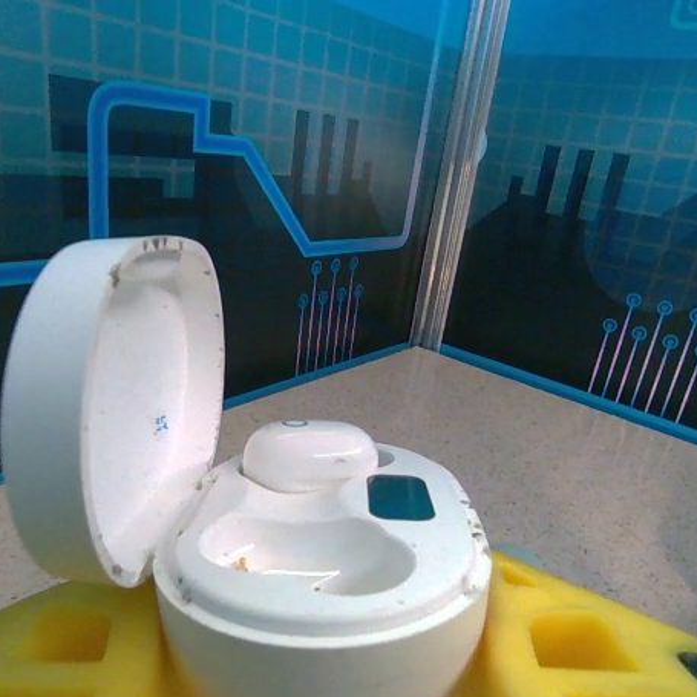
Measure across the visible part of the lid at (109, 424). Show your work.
Real size ≈ 3.6 cm
Opposite edges: (95, 582), (126, 240)
Size in pixels = sqrt((126 - 95)^2 + (582 - 240)^2) = 343 px
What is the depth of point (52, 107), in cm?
43.2
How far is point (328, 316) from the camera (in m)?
0.765
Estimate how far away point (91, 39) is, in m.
0.437
